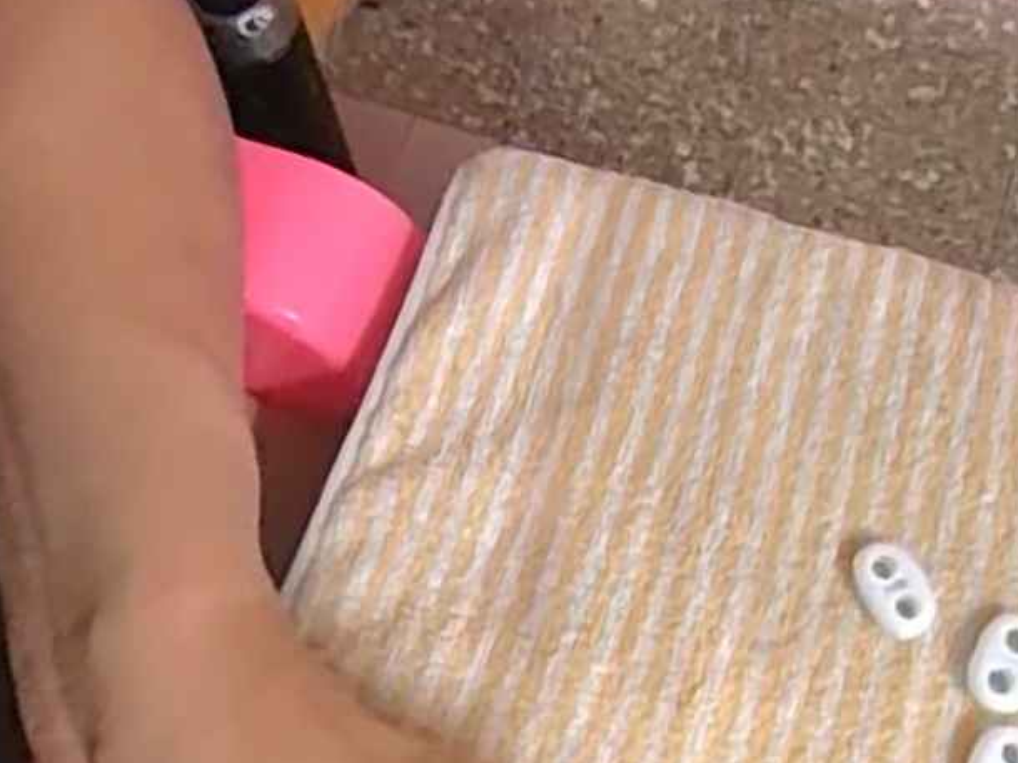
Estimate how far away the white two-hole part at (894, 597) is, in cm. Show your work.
Endpoints: (863, 544), (924, 634)
Physical size ≈ 2.5 cm
Apparent size = sqrt((924 - 863)^2 + (634 - 544)^2) = 109 px
Focal length ≈ 1290 px
Depth = focal length * physical size / apparent size = 1290 * 2.5 / 109 = 29.6 cm
